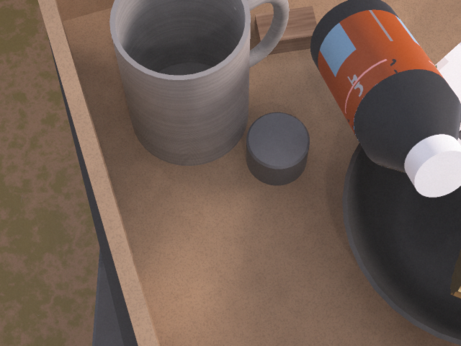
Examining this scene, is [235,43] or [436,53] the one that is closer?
[235,43]

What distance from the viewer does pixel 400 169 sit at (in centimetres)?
46.8

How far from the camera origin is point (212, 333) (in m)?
0.55

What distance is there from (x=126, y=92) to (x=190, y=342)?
158 mm

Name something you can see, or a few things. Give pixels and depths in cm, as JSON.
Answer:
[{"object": "cylinder", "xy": [277, 148], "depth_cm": 57.1}, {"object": "mug", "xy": [187, 46], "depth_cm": 60.7}]

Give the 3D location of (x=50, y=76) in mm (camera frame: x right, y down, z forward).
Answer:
(-312, -167, 1569)

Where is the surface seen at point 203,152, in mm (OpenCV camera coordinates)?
(-17, -13, 583)

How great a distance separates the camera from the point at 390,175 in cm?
57.8

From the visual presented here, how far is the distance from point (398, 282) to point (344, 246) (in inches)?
1.73

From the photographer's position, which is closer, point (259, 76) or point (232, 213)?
point (232, 213)

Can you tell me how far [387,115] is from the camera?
1.505ft

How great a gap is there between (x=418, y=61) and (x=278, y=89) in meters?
0.16

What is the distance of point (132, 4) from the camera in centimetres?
53.8

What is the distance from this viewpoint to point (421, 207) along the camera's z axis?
58.1 cm

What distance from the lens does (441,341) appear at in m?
0.55

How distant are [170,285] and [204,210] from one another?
0.05m

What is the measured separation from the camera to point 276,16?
57.1 centimetres

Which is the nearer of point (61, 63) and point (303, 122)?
point (61, 63)
